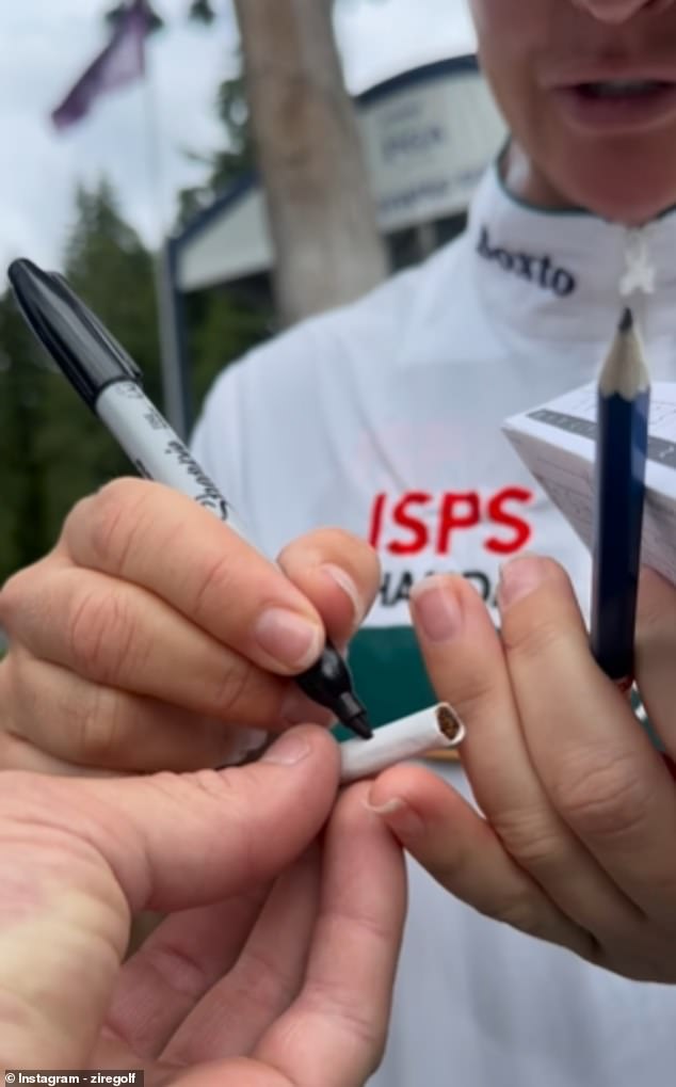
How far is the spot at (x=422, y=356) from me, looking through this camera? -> Roughly 21.8 in from the viewpoint.
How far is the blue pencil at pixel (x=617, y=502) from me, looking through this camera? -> Roughly 12.8 in from the viewpoint.
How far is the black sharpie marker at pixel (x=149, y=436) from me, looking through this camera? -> Roughly 16.3 in from the viewpoint.
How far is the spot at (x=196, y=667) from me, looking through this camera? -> Roughly 15.3 in from the viewpoint.
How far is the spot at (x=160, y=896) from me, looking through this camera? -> Roughly 14.3 in from the viewpoint.
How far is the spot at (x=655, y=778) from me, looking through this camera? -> Roughly 14.2 in from the viewpoint.
